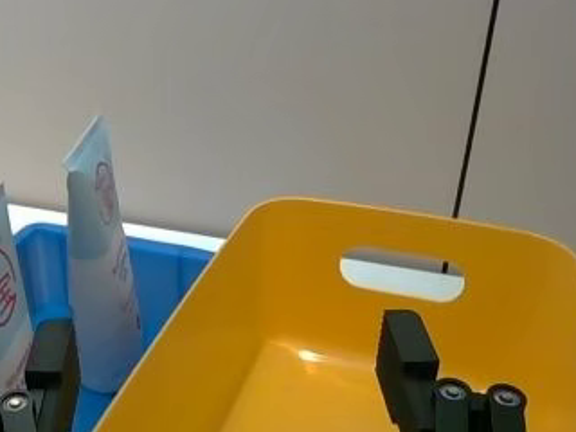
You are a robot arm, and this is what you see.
Estimate how far from the lens the spot at pixel x=98, y=377 is.
Answer: 412 millimetres.
How far is the spot at pixel x=123, y=193 from where the picture was taken?
Answer: 625 millimetres.
Say the depth of the spot at pixel x=166, y=116.
Answer: 574 millimetres.
delta depth the spot at pixel x=389, y=108 vs the spot at pixel x=506, y=369?
Answer: 100 millimetres.
I'd like the distance from the camera to the spot at pixel x=321, y=211.
Answer: 421 millimetres.
The spot at pixel x=506, y=369 from the spot at pixel x=321, y=211, distance?
Answer: 139 millimetres.
